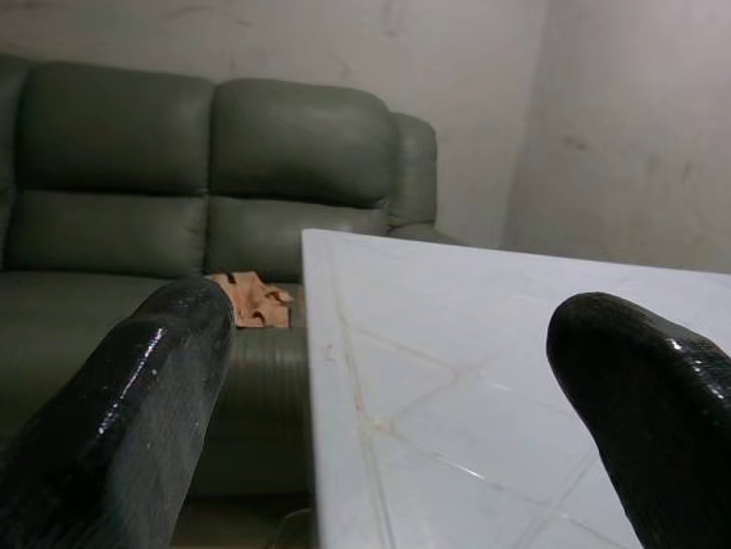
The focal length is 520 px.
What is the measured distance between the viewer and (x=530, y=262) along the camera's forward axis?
0.841 metres

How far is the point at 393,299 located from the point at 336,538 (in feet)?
1.092

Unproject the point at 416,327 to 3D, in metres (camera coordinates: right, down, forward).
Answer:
(0.049, 0.051, 0.508)

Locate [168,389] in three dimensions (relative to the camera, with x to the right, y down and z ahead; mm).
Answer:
(-27, 16, 71)

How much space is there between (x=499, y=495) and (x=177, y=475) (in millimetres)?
270

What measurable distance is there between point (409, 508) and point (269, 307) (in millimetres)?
889

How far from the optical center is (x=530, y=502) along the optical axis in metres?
0.304

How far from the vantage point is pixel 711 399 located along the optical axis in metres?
0.066

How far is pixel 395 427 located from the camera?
353 mm

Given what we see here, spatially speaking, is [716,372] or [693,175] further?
[693,175]

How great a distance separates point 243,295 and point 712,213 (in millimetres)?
1005

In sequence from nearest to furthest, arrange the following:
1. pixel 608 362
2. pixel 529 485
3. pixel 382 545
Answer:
pixel 608 362
pixel 382 545
pixel 529 485

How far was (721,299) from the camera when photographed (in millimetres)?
778

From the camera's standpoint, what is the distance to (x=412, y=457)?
0.327 metres

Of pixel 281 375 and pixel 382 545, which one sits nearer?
pixel 382 545

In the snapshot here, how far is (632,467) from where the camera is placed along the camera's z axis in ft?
0.265

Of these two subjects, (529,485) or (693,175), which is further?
(693,175)

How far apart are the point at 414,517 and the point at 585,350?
221 mm

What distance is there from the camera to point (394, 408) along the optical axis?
37.4 centimetres

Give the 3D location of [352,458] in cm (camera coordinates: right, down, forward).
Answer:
(-0.8, 11.1, 31.7)

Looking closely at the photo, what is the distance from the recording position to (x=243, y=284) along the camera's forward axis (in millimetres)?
1198

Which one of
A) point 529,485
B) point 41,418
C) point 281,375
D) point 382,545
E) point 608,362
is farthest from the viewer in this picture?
point 281,375
